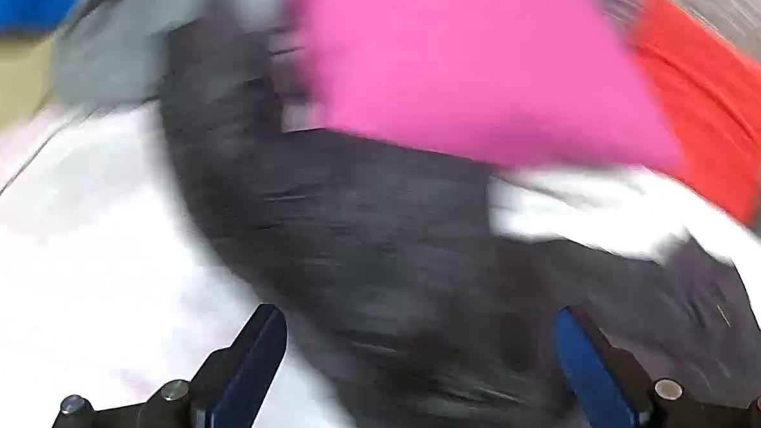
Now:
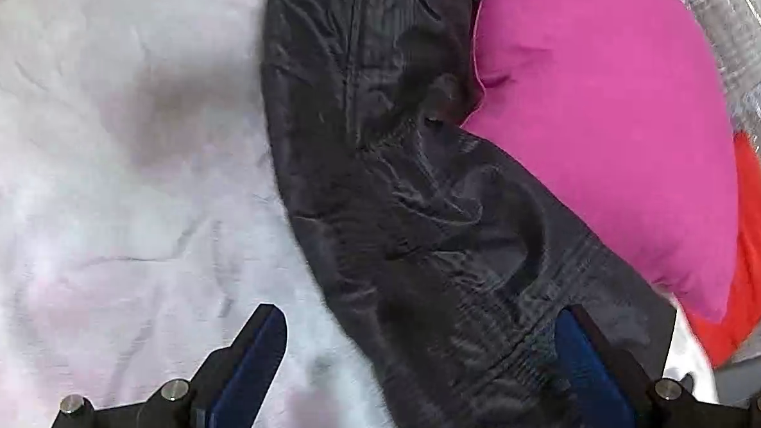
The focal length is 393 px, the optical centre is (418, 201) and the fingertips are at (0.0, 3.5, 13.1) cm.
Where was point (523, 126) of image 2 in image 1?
[365, 106]
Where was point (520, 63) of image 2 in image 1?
[341, 61]
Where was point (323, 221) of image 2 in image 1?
[232, 238]
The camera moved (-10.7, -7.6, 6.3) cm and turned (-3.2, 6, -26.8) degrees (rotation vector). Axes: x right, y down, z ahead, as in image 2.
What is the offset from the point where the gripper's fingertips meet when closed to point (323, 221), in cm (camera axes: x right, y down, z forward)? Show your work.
Match in image 1: (232, 238)
Lens distortion: too large to triangulate
Estimated depth ≈ 17.0 cm
Right of the camera = (x - centre x) * depth / focal length = (323 - 418) * 17.0 / 393 = -4.1 cm
Down from the camera = (y - centre y) * depth / focal length = (221 - 201) * 17.0 / 393 = 0.9 cm
From the fingertips = (right, down, depth) - fingertips = (-4.1, 0.9, 17.0) - (0.0, 3.5, 13.1) = (-4.1, -2.6, 3.9) cm
Would closing now pinch that exact spot? no
